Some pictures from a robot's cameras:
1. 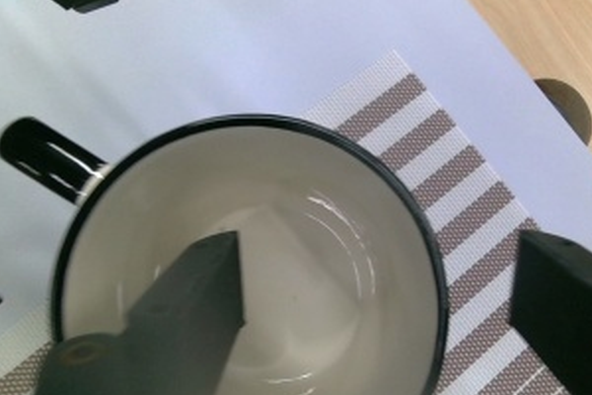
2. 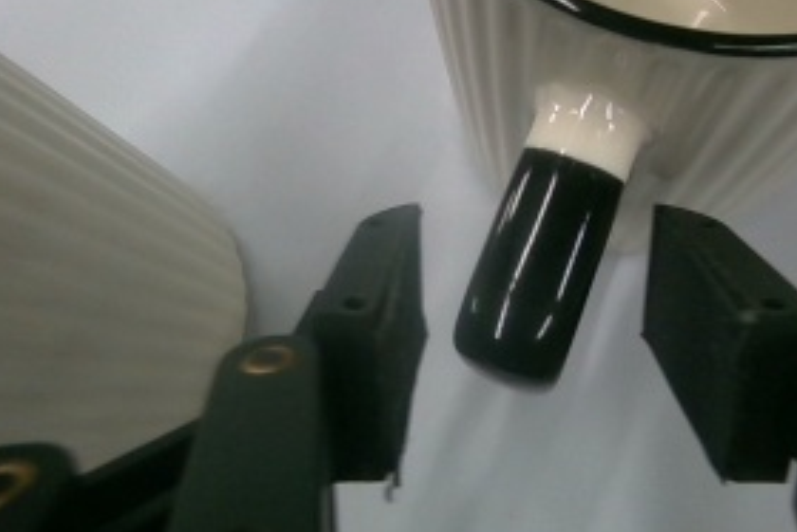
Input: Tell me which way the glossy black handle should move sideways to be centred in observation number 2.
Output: Left
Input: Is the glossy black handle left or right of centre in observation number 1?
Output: Left
